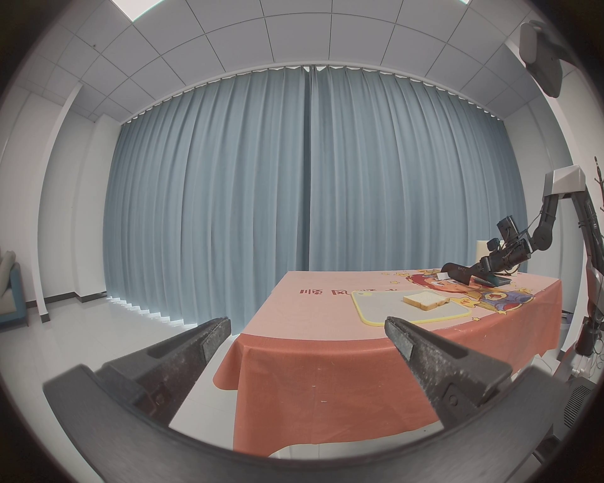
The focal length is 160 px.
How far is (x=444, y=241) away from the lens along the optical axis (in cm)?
121.9

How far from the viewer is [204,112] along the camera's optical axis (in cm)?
136.3

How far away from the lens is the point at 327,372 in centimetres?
19.3

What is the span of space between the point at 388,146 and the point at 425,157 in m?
0.386

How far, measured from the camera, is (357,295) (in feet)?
1.390

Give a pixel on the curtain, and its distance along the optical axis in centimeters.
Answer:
[309, 169], 128.1 centimeters

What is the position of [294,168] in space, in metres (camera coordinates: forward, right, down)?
(1.275, -0.059, -0.592)

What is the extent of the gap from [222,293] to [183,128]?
1.869 meters

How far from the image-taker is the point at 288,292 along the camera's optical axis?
1.505ft

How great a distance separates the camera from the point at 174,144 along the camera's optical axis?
4.495 feet

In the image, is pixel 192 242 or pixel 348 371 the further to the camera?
pixel 192 242

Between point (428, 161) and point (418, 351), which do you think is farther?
point (428, 161)

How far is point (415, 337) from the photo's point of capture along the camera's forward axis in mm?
65

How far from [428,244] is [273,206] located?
54.20 inches

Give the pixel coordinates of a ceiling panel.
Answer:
[135, 7]

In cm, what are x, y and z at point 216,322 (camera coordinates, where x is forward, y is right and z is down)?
(8.6, -5.2, 5.0)

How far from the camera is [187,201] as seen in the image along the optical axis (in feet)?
4.443

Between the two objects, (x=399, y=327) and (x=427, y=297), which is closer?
(x=399, y=327)

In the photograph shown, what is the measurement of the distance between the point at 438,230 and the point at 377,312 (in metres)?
1.444
